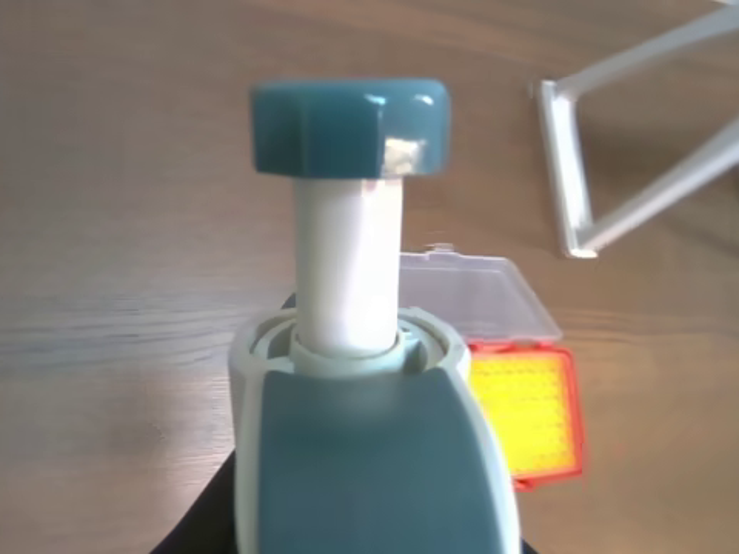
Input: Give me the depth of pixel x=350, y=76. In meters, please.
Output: 0.401 m
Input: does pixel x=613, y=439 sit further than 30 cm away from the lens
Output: Yep
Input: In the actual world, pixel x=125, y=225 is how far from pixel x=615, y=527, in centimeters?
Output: 44.0 cm
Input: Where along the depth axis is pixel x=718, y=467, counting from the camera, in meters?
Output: 0.489 m
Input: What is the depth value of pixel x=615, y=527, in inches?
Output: 16.6 in
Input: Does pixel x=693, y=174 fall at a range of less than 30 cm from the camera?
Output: Nope
